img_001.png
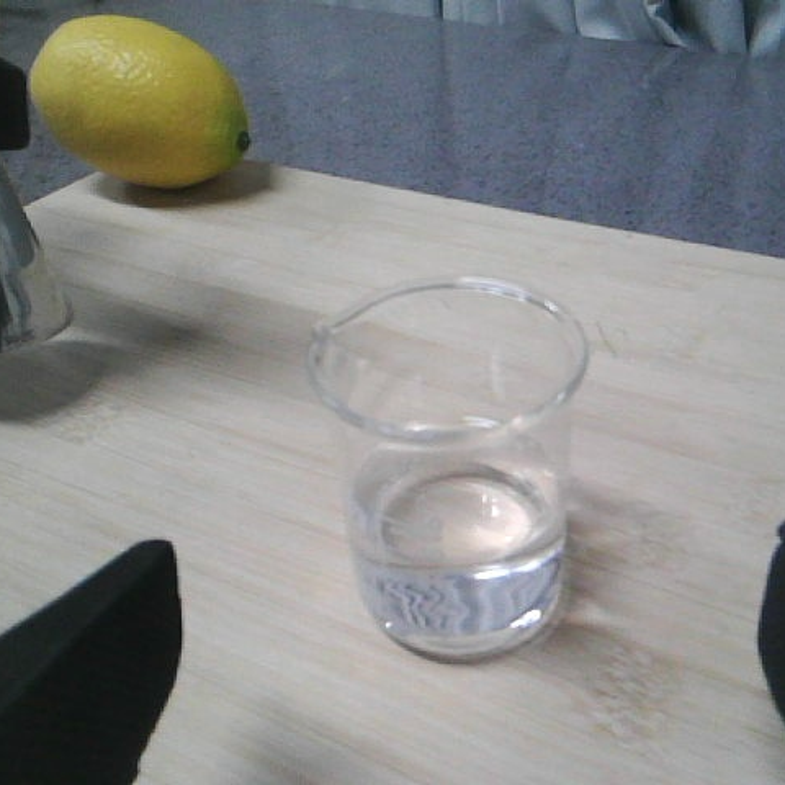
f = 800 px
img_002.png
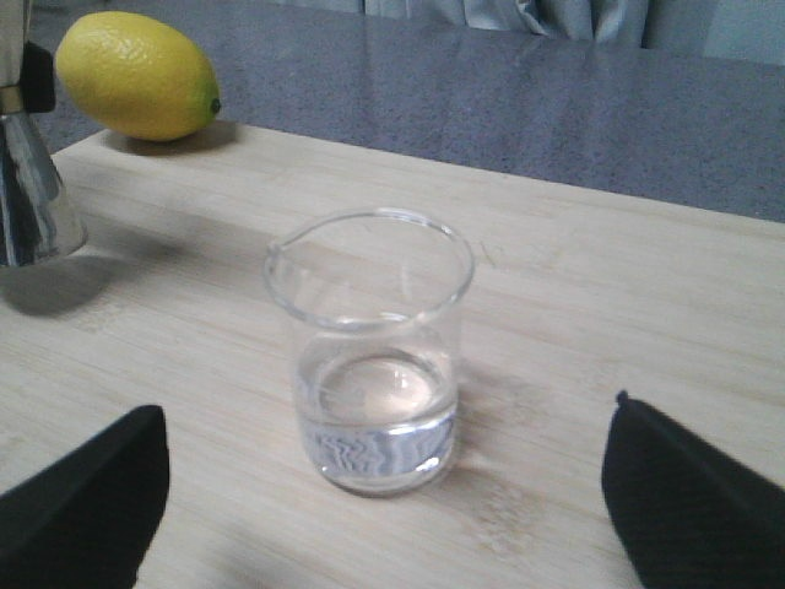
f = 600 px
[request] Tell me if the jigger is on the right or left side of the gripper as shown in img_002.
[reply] left
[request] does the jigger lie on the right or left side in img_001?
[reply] left
